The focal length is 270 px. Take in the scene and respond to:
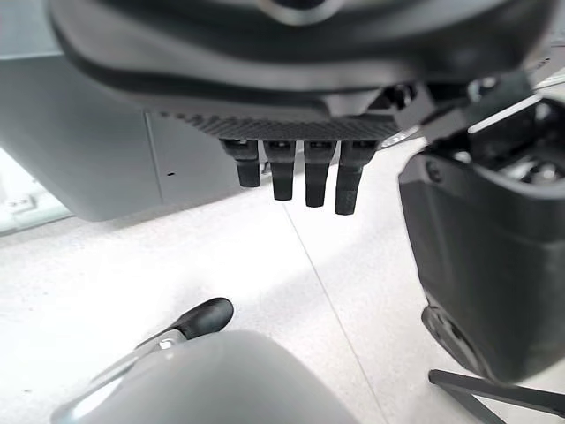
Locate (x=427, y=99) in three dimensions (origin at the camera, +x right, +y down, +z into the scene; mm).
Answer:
(30, -27, 60)

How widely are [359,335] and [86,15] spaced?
0.719 metres

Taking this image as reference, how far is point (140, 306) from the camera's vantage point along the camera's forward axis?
0.529 metres

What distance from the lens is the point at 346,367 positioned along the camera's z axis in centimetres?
62.2

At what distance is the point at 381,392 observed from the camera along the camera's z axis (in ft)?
2.073

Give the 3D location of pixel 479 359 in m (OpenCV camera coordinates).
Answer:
(0.055, 0.042, 0.079)

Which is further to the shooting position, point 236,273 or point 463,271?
point 236,273

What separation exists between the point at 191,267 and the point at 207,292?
6.6cm

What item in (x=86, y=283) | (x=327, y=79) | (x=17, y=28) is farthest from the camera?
(x=86, y=283)

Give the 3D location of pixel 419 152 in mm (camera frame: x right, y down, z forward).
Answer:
(34, -19, 73)

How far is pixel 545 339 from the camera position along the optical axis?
6.5cm

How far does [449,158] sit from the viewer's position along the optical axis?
0.066m

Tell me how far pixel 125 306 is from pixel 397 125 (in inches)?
23.96

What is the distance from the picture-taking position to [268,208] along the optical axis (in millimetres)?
685

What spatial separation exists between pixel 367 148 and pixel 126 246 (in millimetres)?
594

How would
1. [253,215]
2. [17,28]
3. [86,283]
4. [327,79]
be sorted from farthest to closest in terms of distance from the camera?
1. [253,215]
2. [86,283]
3. [17,28]
4. [327,79]

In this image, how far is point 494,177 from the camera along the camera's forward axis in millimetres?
58

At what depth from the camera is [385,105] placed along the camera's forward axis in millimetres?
64

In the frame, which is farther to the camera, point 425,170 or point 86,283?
point 86,283

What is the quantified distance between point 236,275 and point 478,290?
577 mm

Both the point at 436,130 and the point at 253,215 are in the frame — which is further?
the point at 253,215

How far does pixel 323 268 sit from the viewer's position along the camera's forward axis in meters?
0.684

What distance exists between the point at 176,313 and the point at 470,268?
583 millimetres
